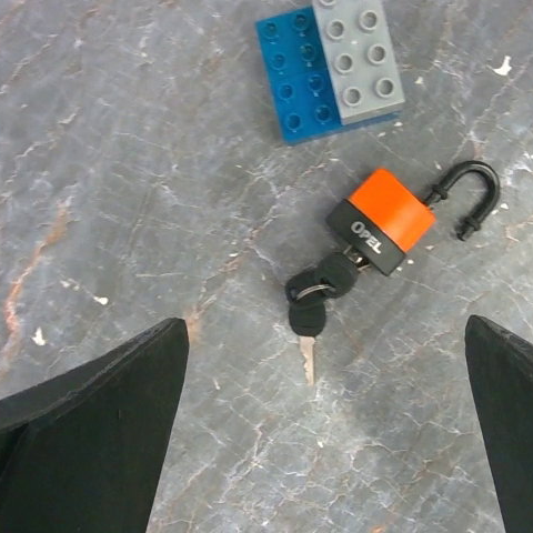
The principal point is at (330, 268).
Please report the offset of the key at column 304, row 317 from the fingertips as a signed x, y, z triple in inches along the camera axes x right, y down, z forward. [-0.5, 0.4, 4.9]
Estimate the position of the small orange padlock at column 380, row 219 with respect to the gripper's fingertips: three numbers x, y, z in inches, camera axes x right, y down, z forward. [1.1, -1.7, 4.0]
